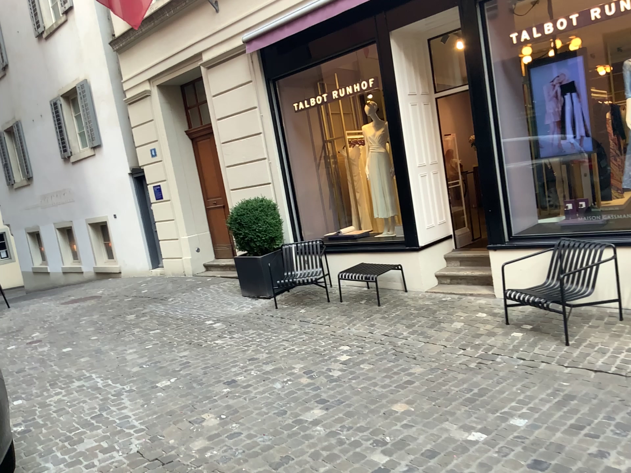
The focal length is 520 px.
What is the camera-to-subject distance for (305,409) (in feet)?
12.1

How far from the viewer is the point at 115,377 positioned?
4.86 m

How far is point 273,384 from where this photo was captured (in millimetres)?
4227

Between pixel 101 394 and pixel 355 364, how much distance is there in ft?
7.08

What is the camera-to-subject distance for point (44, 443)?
352 centimetres

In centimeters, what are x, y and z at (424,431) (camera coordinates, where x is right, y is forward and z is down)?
(70, 320, 119)

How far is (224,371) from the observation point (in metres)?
4.66

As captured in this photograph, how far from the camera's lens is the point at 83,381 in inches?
189

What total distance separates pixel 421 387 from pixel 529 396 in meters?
0.75

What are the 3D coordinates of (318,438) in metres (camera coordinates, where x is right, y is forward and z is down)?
(0.05, 3.23, 1.25)

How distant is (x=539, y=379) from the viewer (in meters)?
3.83

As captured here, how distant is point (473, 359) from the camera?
4336 mm

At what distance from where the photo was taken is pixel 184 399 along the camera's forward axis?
13.5 ft

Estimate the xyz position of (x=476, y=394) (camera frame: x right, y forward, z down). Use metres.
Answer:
(1.16, 3.67, 1.10)
